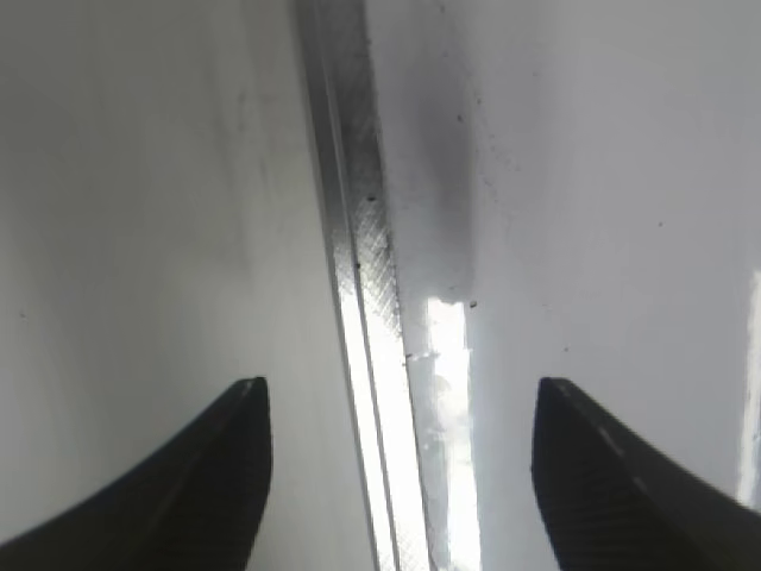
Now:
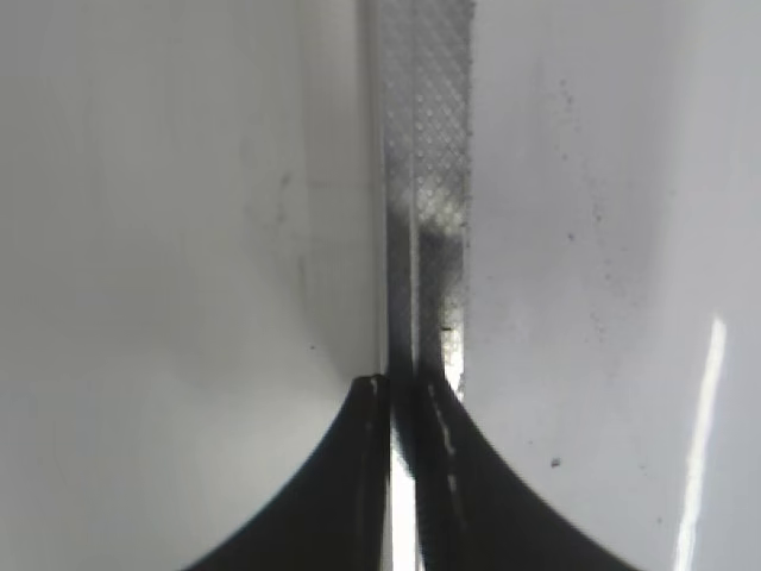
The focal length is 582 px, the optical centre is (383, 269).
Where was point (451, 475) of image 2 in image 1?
on the gripper
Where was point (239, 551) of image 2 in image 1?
on the gripper
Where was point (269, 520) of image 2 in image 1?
on the gripper
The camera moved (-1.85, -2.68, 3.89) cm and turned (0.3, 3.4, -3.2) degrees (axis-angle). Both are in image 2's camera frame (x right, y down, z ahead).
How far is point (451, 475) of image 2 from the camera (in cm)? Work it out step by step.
In image 1: it moves with the camera, so can't triangulate
Depth by eye ~ 8.1 cm
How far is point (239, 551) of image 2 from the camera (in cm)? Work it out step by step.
In image 1: it moves with the camera, so can't triangulate
Depth by eye ~ 6.5 cm
